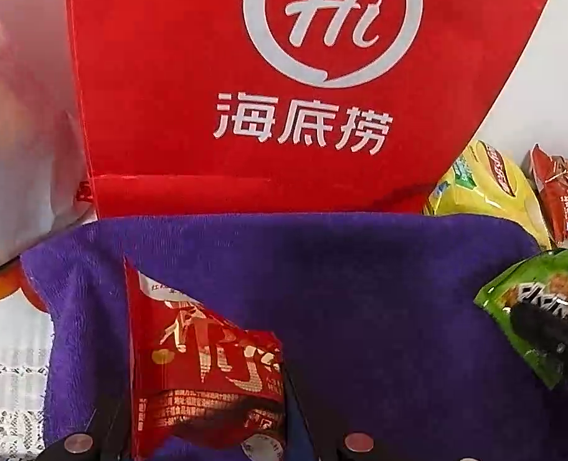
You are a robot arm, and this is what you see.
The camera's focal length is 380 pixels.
Question: Give the 3D distance separating the red snack packet at (205, 383) and the surface at (447, 86).
Answer: 19.1 cm

Question: Give the 3D distance separating the surface at (189, 366) and the surface at (116, 188).
Answer: 14.0 cm

Question: Give the 3D distance separating the surface at (427, 304) and the surface at (212, 433).
Answer: 19.8 cm

Question: Give the 3D distance separating the surface at (466, 5) and the surface at (436, 111).
Answer: 6.6 cm

Question: What's the z-distance of the surface at (447, 86) from the camera?
Answer: 18.9 cm

Question: Of the surface at (116, 188) and the surface at (189, 366), which is a longer way from the camera?
Answer: the surface at (116, 188)

